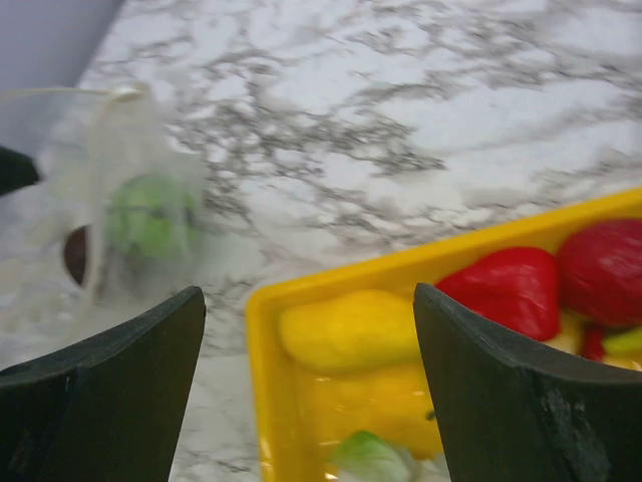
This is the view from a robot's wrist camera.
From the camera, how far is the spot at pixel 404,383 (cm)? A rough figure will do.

31

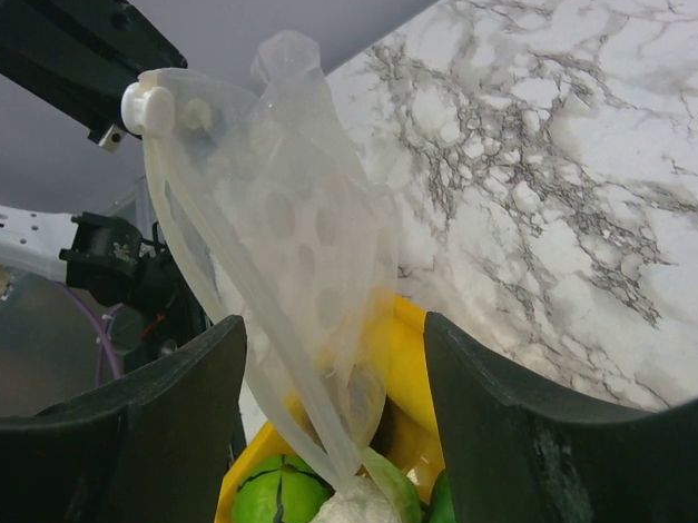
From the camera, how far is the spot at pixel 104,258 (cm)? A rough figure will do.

47

